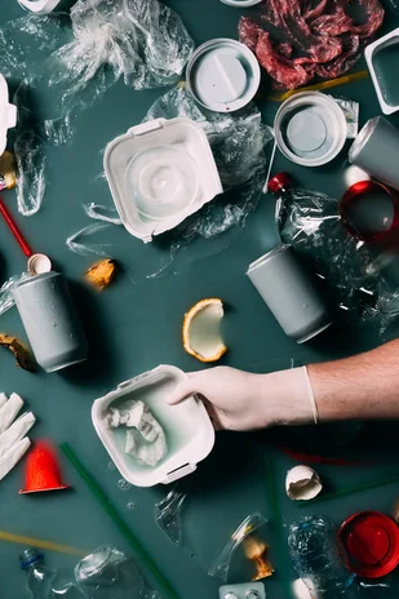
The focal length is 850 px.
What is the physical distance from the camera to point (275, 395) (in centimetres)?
204

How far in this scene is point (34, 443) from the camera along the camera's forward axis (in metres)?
2.19

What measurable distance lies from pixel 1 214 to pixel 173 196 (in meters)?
0.45

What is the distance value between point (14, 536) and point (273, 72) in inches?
54.4

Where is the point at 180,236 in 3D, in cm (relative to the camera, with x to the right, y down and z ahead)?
(-5, -16, 224)

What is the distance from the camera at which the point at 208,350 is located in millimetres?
2218

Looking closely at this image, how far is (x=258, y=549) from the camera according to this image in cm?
219

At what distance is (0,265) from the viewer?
2.20 metres

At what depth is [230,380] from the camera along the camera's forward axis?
2.06 m

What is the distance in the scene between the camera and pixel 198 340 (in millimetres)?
2221

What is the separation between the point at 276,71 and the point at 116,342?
0.83 metres

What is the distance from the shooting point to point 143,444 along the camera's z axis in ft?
6.96

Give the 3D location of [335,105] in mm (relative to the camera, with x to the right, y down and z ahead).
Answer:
(354, -506, 2238)

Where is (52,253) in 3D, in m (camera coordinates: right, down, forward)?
(-0.38, -0.12, 2.23)

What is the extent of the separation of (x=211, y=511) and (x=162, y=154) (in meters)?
0.94

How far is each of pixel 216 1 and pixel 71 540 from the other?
1.47 meters

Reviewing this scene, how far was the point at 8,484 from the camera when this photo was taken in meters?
2.18

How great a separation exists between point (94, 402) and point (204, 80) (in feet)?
2.93
